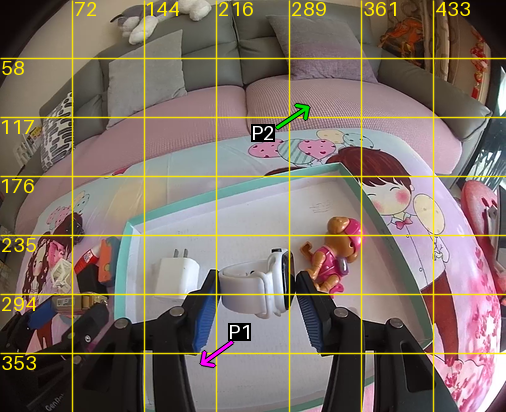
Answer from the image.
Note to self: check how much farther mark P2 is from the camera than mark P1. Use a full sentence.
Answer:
The additional distance from the camera to mark P2, beyond mark P1, is 26.1 cm.
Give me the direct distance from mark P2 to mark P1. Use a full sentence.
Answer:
Mark P1 lies at a distance from mark P2 of about 51.5 cm.
